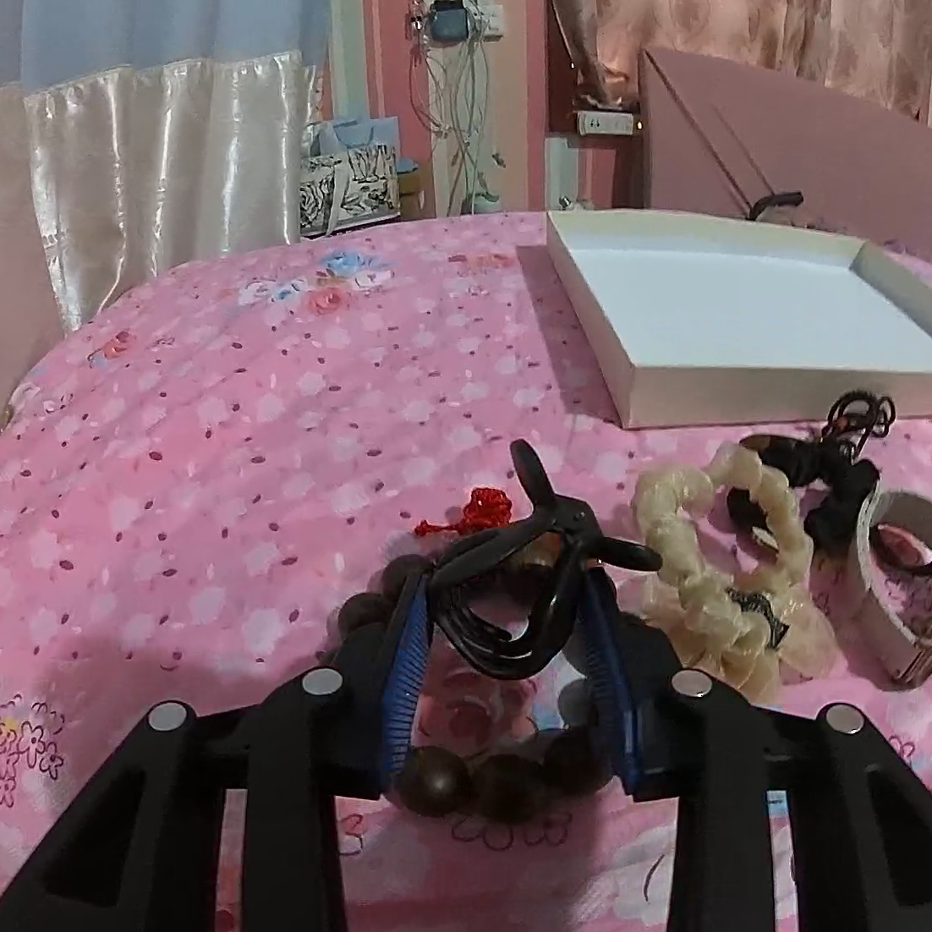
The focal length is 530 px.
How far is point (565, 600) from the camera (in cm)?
11.2
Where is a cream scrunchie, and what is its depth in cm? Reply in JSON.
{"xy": [718, 637], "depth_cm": 11.9}
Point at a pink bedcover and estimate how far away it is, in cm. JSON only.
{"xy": [220, 457], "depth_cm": 21.1}
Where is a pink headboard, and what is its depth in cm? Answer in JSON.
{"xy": [732, 134], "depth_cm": 106.7}
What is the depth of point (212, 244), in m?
0.59
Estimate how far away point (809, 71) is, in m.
1.01
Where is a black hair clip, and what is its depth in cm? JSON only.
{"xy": [484, 553], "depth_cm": 11.9}
